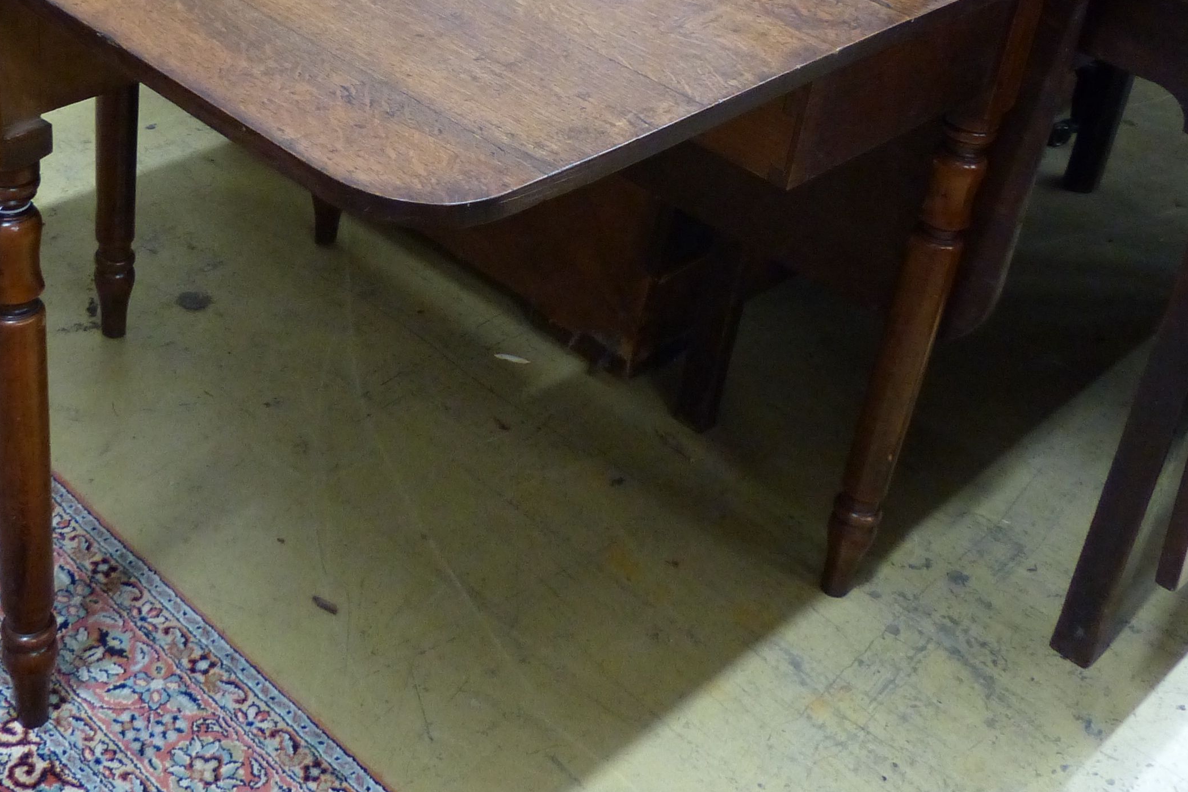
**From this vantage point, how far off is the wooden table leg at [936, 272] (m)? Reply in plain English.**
Roughly 2.48 meters from the viewpoint.

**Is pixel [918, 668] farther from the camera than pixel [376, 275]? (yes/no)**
no

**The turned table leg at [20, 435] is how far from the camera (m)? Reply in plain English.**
Close to 2.30 meters.

